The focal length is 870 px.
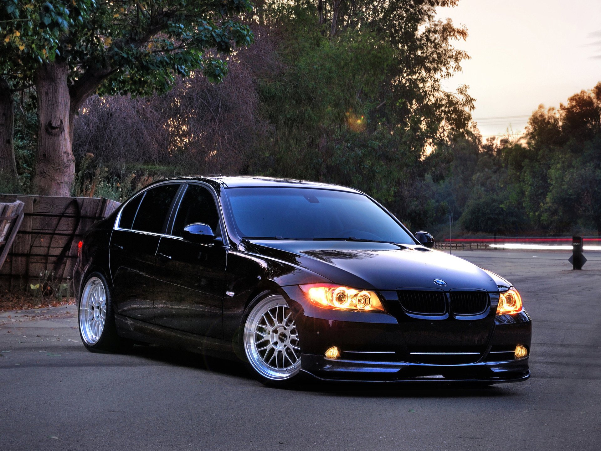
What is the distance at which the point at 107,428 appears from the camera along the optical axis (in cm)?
492

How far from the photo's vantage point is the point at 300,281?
605 centimetres

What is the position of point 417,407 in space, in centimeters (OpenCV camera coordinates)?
(76, 118, 566)

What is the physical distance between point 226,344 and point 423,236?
2288mm

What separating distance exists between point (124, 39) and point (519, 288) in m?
9.48

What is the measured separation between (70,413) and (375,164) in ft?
116

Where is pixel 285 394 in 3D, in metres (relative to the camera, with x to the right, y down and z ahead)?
(-0.10, 1.17, 5.98)

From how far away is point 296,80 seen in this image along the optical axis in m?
35.1

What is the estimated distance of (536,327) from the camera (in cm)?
1104

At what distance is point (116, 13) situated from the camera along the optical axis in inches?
642

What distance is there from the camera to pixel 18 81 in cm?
1770

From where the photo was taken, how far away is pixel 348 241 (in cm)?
708

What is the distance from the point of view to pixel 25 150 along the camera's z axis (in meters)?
21.3

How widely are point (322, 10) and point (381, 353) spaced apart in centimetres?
4309

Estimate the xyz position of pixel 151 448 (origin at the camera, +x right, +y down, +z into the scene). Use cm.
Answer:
(-77, 115, 449)

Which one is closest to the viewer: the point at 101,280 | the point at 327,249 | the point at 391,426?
the point at 391,426

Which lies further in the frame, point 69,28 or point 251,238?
point 69,28

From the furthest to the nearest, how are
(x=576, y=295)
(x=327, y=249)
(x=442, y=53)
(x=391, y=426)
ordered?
(x=442, y=53) → (x=576, y=295) → (x=327, y=249) → (x=391, y=426)

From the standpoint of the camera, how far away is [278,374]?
6.19m

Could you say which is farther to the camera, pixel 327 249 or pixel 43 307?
pixel 43 307

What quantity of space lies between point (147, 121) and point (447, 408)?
2062 cm

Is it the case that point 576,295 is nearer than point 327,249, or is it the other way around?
point 327,249

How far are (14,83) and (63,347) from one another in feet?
36.1
